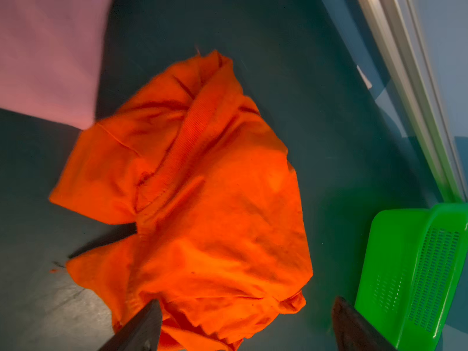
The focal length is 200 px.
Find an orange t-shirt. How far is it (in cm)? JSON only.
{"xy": [181, 166], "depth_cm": 17.1}
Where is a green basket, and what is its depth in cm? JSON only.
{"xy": [419, 240], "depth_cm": 31.6}
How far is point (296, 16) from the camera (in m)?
0.240
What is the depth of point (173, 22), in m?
0.180
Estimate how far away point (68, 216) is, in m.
0.166
